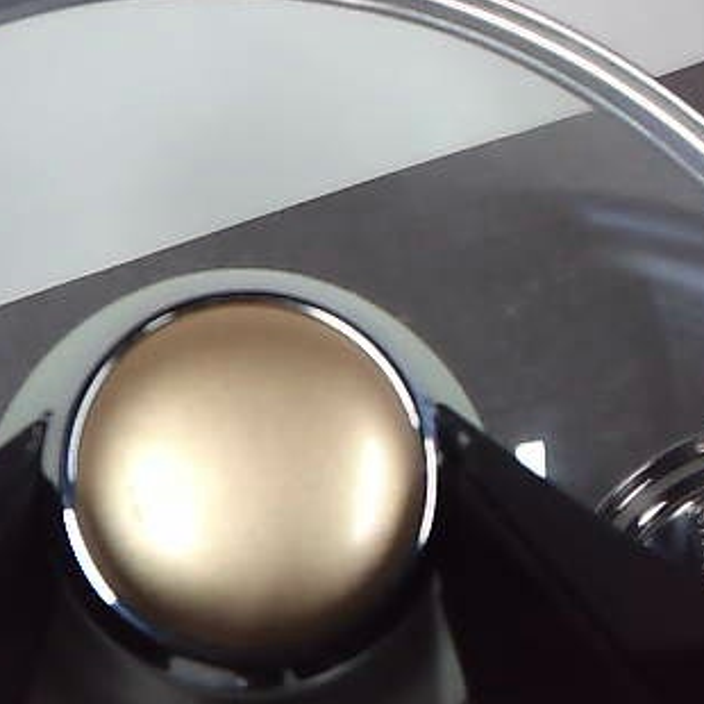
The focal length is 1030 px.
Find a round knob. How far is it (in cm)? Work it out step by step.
Position in the image: (246, 480)
Edge pixels: (131, 618), (365, 338)
Apparent span = √((365 − 131)² + (618 − 338)²) = 365 px
Real span ≈ 3.6 cm
Distance = focal length × real span ÷ apparent span = 1030 × 3.6 ÷ 365 = 10.2 cm
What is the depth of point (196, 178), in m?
0.830
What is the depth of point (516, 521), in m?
0.098
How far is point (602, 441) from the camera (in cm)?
61.7
